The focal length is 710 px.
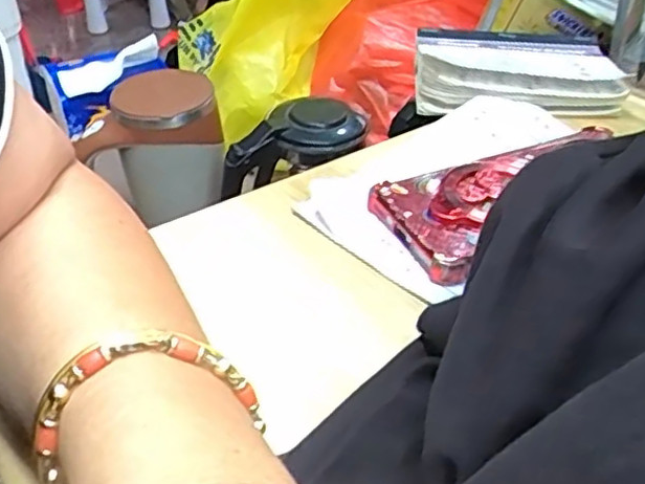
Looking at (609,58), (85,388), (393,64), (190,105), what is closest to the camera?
(85,388)

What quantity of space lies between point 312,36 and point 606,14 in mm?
296

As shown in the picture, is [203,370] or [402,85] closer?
[203,370]

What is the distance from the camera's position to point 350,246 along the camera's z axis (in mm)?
369

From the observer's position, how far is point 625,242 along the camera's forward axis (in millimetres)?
236

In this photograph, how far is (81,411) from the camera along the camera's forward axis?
7.15 inches

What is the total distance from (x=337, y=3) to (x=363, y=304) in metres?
0.433

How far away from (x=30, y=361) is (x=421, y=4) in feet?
1.976

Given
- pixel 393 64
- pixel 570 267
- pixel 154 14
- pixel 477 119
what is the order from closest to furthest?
pixel 570 267 → pixel 477 119 → pixel 393 64 → pixel 154 14

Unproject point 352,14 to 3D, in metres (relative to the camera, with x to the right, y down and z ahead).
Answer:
(0.029, -0.222, 0.688)

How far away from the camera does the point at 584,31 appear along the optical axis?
1.830 feet

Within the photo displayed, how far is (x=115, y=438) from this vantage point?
0.544 feet

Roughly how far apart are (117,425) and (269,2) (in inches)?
22.61

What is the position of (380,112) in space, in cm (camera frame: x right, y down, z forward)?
(5.5, -12.3, 67.4)

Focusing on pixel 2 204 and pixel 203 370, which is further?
pixel 2 204

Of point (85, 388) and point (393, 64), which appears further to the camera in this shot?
point (393, 64)

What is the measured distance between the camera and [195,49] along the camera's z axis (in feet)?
2.639

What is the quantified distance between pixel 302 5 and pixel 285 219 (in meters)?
0.393

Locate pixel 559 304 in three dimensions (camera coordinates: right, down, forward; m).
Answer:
(0.076, 0.020, 0.226)

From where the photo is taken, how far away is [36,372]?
20.9 centimetres

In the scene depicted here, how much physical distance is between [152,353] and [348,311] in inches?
6.36

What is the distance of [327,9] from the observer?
0.701m

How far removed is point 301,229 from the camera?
382 millimetres
